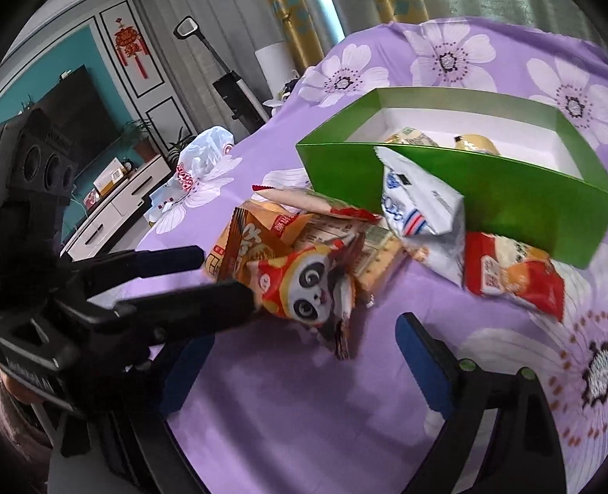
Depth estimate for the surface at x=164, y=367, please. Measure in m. About 0.065 meters.
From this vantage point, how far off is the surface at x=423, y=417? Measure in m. About 0.089 meters.
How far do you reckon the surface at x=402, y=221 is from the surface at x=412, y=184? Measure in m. About 0.021 meters.
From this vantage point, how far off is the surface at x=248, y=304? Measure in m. About 0.090 meters.
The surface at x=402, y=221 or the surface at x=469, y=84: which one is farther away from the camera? The surface at x=469, y=84.
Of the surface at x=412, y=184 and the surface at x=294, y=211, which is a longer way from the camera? The surface at x=294, y=211.
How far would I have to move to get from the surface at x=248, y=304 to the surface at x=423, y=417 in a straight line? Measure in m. About 0.105 meters.
